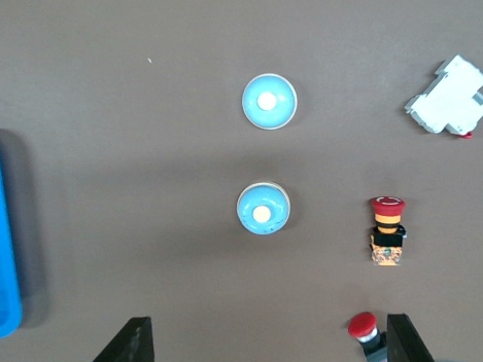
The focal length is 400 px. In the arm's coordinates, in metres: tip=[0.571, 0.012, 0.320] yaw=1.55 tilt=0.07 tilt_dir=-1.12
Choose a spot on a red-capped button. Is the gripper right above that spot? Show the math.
Red-capped button: pixel (363, 324)
Spot straight below the gripper: (300, 187)
Offset right in the image ≈ 0.077 m
Offset up in the image ≈ -0.170 m
Image right, in the arm's axes = (cos(yaw), sin(yaw)) = (cos(1.55), sin(1.55)) = (0.021, 1.000)
Image up, in the arm's axes = (-sin(yaw), cos(yaw)) = (-1.000, 0.021)
Move = offset right × image right + offset up × image up = 0.077 × (0.021, 1.000) + (-0.170) × (-1.000, 0.021) = (0.172, 0.073) m
New position = tip + move = (0.571, 0.012) + (0.172, 0.073) = (0.743, 0.085) m
Distance to move = √(0.172² + 0.073²) = 0.187 m
Lined up (within 0.02 m)? 0.187 ≥ 0.02, so no
